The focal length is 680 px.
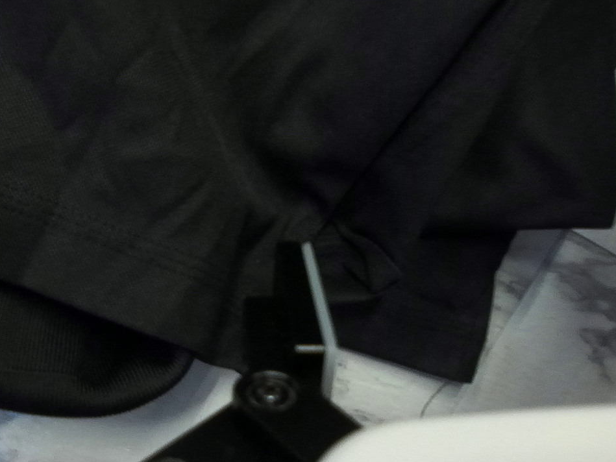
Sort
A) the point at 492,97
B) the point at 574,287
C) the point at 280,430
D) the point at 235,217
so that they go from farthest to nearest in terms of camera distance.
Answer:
the point at 574,287, the point at 492,97, the point at 235,217, the point at 280,430

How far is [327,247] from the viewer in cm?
26.1

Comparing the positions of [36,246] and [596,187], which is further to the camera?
[596,187]

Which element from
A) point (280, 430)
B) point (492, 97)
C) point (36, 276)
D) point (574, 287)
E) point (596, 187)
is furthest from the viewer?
point (574, 287)

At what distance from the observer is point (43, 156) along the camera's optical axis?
180 mm

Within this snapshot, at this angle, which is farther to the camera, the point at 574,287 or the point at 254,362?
the point at 574,287

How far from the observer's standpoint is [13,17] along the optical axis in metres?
0.174

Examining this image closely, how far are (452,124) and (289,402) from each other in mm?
148

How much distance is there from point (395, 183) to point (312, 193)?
29 mm

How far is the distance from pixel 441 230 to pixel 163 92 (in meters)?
0.125

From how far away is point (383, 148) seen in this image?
9.35 inches

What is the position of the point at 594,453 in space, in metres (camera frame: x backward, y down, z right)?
(-0.079, 0.024, 0.031)

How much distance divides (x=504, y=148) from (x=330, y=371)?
0.504 ft

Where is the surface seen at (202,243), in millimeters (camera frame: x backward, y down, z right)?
(-193, 4, -30)

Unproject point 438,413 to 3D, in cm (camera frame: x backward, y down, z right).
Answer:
(-30.7, 8.0, 5.6)

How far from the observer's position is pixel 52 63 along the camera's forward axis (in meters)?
0.177

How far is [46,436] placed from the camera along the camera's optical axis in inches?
9.84

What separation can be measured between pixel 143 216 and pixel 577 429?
5.21 inches

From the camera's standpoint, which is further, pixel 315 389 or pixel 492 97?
pixel 492 97

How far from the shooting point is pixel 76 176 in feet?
0.602

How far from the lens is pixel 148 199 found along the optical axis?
0.187 metres

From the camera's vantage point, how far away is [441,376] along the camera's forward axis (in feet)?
0.974

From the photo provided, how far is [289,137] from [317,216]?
3.2cm
